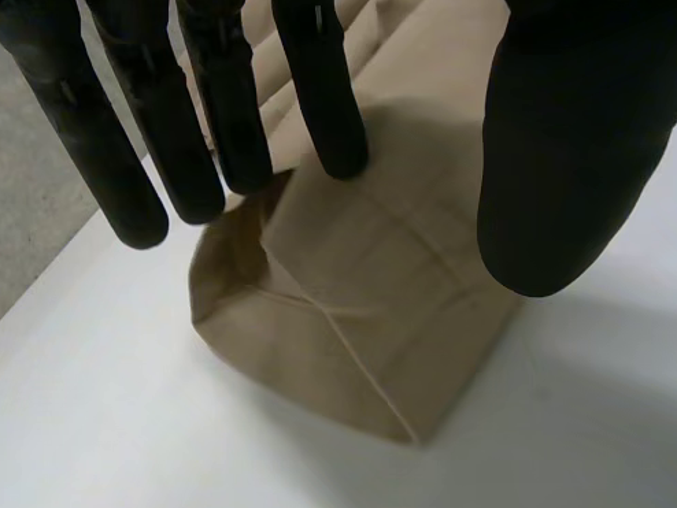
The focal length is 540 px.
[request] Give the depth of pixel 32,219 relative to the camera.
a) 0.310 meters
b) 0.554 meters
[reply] b) 0.554 meters
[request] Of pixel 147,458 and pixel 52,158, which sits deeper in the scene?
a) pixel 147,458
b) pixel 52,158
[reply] b) pixel 52,158
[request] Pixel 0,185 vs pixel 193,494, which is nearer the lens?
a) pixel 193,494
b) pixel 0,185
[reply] a) pixel 193,494
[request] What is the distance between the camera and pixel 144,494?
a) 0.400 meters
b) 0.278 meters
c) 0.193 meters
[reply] c) 0.193 meters
